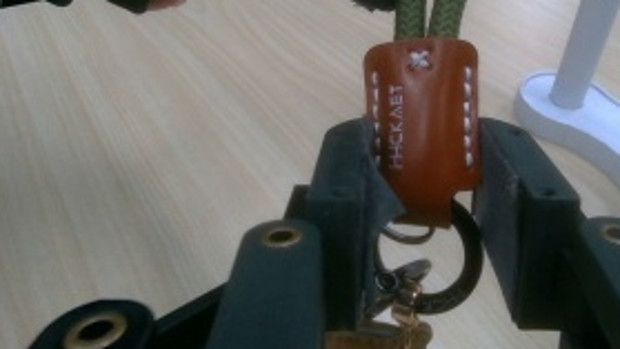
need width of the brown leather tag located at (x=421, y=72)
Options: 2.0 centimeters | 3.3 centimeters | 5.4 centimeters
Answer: 2.0 centimeters
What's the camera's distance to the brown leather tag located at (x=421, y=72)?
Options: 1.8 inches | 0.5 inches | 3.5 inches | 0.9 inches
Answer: 3.5 inches
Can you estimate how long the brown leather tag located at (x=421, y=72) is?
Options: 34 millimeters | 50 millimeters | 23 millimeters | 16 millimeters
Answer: 34 millimeters
